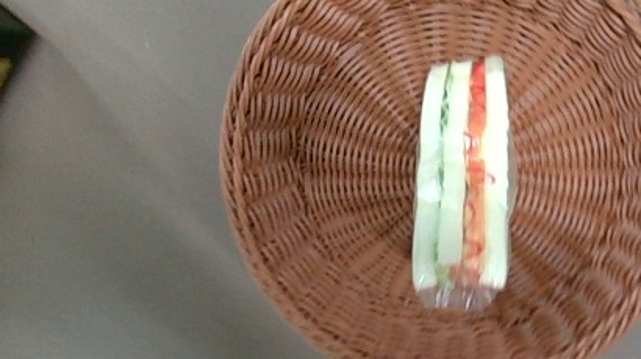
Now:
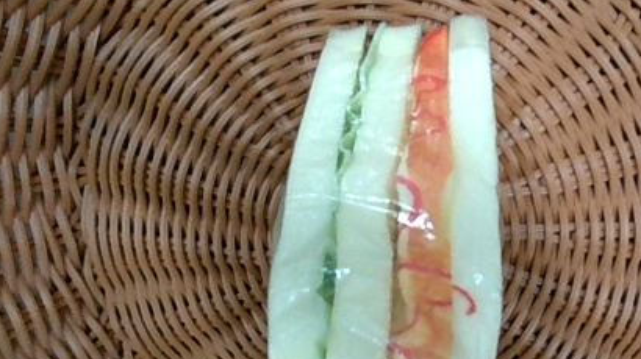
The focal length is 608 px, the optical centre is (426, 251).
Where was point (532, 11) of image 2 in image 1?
[516, 47]
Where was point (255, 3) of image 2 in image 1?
[380, 68]
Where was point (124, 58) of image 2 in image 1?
[318, 105]
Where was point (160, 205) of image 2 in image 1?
[344, 175]
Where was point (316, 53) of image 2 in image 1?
[413, 86]
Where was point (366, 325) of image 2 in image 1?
[465, 200]
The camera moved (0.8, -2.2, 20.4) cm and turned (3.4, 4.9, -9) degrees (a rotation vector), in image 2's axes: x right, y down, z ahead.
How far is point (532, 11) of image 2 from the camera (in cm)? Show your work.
Match in image 1: (516, 47)
Lens distortion: small
With the camera's turn undone = (516, 47) rotated by (-3.4, -4.9, 9) degrees = (490, 100)
Shift in y = 100 - 11 = 89 px
Pixels from centre = 100 - 251 = -151 px
Depth = (focal length * move down - pixels from centre * move ahead) / shift = (608 * (-2.2) - (-151) * 20.4) / 89 = (-1337.6 - (-3080.4)) / 89 = 1742.8 / 89 = 19.6 cm
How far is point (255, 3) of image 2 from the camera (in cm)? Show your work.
Match in image 1: (380, 68)
Lens distortion: small
With the camera's turn undone = (380, 68) rotated by (-3.4, -4.9, 9) degrees = (355, 96)
Shift in x = 355 - 255 = 100 px
Pixels from centre = 355 - 426 = -71 px
Depth = (focal length * move right - pixels from centre * move ahead) / shift = (608 * 0.8 - (-71) * 20.4) / 100 = (486.4 - (-1448.4)) / 100 = 1934.8 / 100 = 19.3 cm
